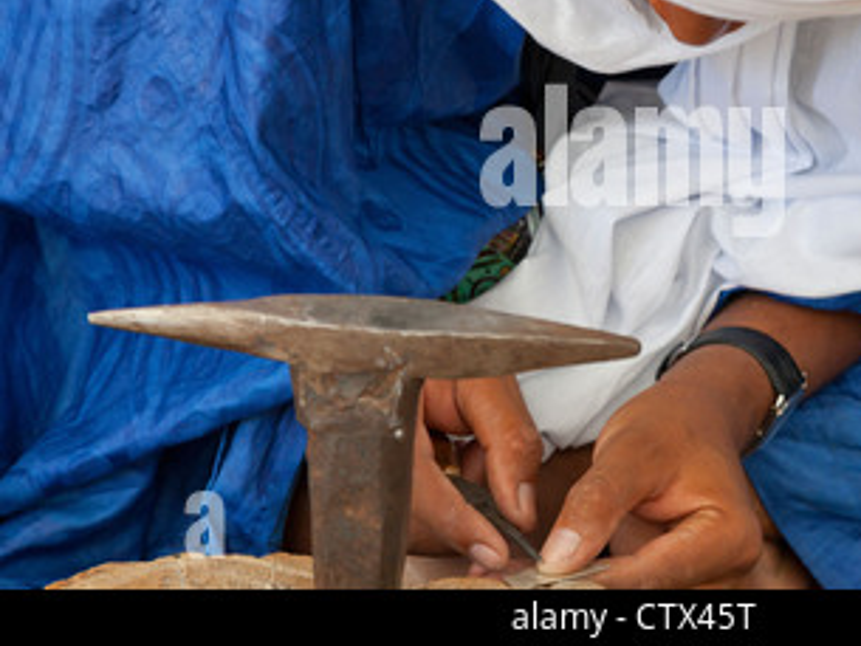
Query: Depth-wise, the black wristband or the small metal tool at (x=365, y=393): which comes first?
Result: The small metal tool.
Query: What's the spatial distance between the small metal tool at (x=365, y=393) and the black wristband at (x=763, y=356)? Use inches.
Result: ~15.2 inches.
